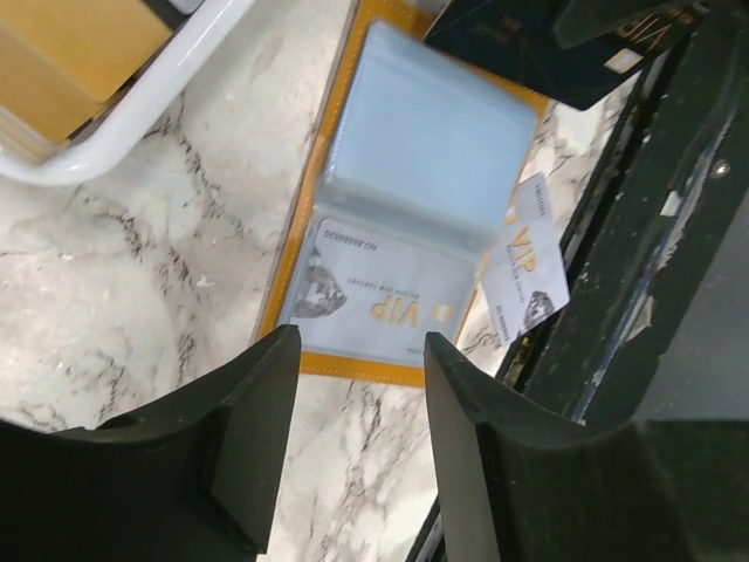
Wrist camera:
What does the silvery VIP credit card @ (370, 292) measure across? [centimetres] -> about 5.6cm
